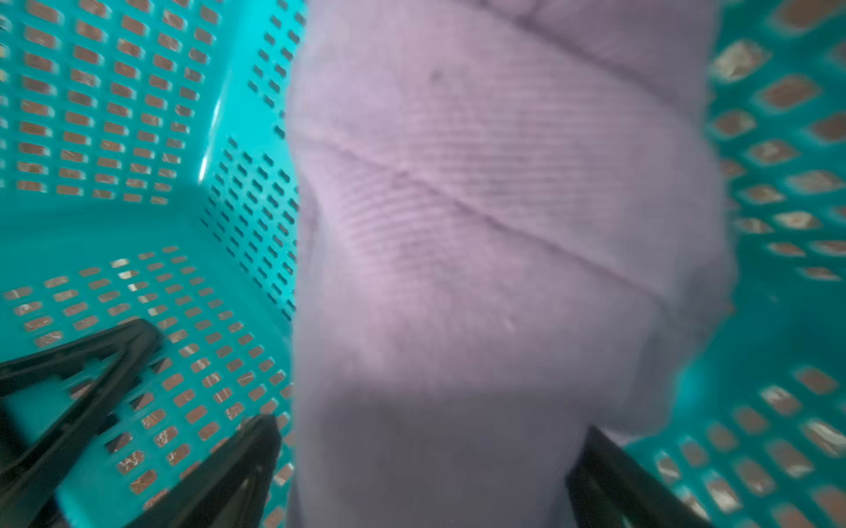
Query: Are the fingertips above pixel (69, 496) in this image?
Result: yes
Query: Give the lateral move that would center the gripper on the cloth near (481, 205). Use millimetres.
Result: right by 12
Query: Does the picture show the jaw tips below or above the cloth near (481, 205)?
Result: below
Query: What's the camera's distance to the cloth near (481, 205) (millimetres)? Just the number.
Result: 56
